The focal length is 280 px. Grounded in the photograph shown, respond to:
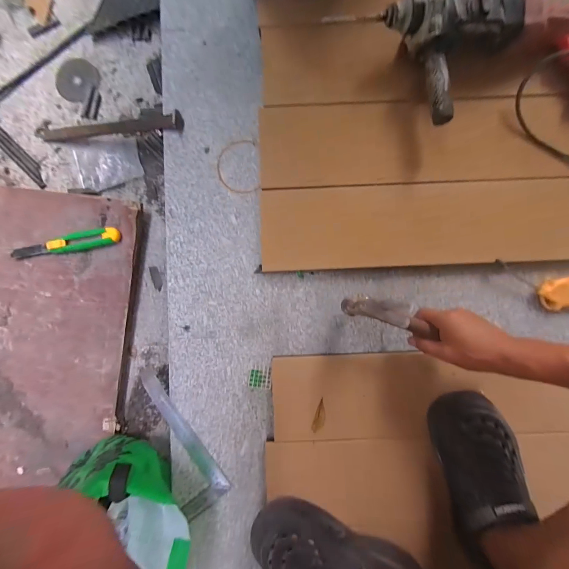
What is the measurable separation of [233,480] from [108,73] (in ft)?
2.879

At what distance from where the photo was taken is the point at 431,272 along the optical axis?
519mm

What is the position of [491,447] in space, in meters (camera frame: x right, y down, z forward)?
(0.311, 0.245, 0.416)

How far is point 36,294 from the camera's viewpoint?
0.598 m

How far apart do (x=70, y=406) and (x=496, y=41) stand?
3.301ft

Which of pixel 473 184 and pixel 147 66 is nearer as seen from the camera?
pixel 473 184

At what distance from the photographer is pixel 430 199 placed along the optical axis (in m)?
0.504

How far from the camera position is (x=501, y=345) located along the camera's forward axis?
1.140ft

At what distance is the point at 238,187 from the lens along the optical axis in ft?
1.780

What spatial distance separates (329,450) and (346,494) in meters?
0.077

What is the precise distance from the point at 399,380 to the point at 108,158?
747 mm

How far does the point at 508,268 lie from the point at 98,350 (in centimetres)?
80.5

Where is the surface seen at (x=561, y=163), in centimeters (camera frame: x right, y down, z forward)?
(49.9, -21.9, 49.2)

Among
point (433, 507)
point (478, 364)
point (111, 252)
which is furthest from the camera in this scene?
point (111, 252)

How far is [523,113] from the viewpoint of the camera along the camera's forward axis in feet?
1.642

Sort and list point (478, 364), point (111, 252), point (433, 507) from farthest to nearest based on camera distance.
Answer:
point (111, 252)
point (433, 507)
point (478, 364)

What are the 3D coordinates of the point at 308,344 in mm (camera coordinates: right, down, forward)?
(46, 110, 527)

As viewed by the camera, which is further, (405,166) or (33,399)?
(33,399)

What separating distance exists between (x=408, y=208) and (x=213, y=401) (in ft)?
1.651

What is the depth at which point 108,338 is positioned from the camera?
58.7 centimetres

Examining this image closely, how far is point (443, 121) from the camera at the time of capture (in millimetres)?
445

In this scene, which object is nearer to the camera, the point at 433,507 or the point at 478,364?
the point at 478,364

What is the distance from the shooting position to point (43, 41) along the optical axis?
63.6 cm
